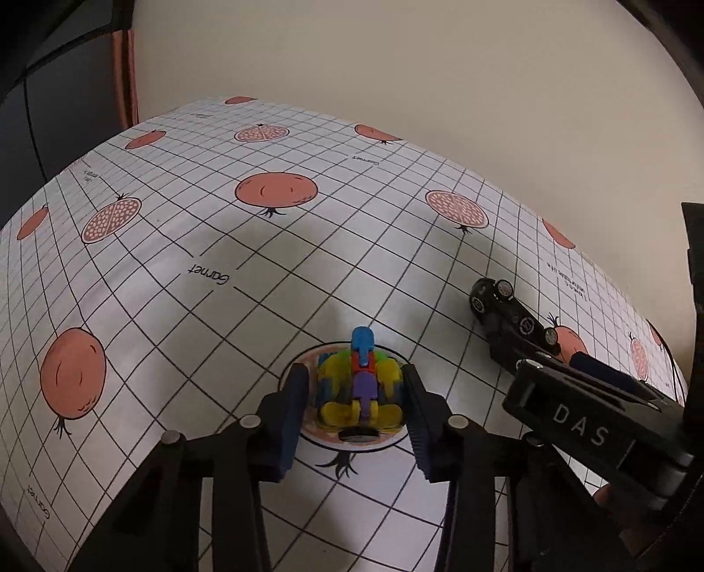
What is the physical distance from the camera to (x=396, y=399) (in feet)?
0.335

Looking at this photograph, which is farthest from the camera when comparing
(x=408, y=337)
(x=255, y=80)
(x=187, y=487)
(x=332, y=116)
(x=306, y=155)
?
(x=255, y=80)

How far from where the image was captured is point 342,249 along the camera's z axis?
185mm

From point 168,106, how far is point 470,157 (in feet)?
2.951

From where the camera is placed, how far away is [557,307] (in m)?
0.200

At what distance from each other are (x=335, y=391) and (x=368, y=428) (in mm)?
20

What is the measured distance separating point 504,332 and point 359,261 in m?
0.106

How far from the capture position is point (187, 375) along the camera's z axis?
11.7cm

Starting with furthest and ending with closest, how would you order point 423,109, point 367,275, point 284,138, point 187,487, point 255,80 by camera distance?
point 255,80
point 423,109
point 284,138
point 367,275
point 187,487

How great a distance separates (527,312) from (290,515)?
0.168m

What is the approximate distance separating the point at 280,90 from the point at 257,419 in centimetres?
53.7

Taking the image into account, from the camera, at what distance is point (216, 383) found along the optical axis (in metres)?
0.119

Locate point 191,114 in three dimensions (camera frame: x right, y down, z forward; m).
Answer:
(-0.283, -0.335, 0.329)

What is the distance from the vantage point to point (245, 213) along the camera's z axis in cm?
19.1

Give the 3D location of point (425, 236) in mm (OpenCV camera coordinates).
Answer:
(62, -55, 213)

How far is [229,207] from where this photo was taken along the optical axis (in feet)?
0.634

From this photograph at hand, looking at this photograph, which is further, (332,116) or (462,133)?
(332,116)

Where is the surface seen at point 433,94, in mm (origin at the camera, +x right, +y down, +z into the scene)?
(118, -298, 288)

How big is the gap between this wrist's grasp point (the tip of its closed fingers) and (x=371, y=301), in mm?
51

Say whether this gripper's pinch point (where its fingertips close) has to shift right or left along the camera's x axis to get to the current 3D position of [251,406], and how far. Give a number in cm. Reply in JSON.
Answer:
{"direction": "left", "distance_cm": 4.8}

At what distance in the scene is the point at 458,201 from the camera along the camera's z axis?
260 mm

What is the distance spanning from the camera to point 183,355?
0.123 metres

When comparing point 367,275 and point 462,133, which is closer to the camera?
point 367,275

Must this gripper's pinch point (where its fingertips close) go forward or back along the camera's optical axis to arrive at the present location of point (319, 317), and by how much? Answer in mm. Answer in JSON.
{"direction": "forward", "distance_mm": 21}

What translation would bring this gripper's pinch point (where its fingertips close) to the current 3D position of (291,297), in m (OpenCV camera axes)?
(-0.034, -0.038, 0.026)

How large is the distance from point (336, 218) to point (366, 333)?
12.5cm

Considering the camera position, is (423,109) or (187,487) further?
(423,109)
